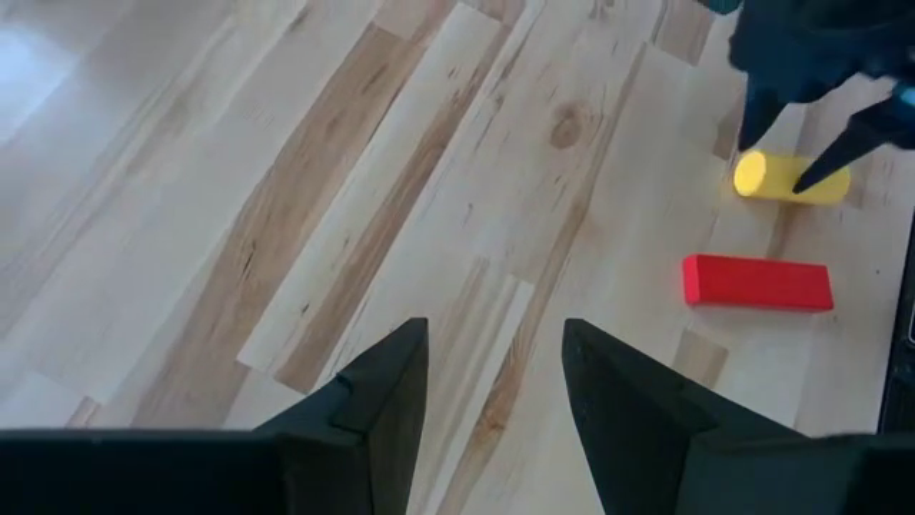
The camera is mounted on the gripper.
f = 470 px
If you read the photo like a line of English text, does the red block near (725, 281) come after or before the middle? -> after
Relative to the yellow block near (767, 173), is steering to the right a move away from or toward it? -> toward
